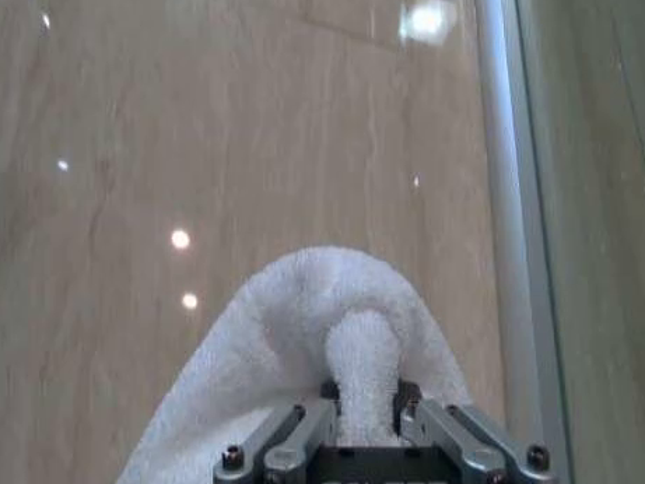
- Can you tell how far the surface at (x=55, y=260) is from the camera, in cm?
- Approximately 36.2 cm.
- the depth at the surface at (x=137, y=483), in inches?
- 8.5 in.
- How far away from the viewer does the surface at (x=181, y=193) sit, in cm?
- It's about 40.4 cm away.
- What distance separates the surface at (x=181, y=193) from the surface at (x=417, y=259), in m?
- That's roughly 0.224 m.
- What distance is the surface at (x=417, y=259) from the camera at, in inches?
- About 17.5 in.
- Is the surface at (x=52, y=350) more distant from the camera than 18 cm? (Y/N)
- Y
